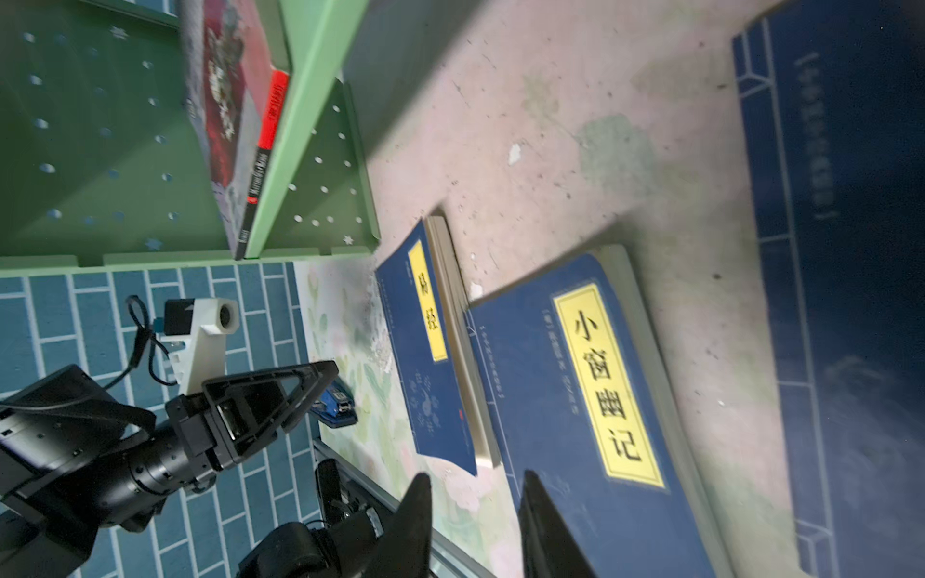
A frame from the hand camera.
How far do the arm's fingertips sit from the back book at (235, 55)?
0.199 meters
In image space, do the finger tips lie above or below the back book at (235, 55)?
below
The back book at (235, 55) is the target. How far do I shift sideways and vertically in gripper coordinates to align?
0.106 meters left, 0.115 meters up
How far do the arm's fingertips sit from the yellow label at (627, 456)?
0.106 meters
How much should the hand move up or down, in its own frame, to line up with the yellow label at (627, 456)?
0.049 meters down
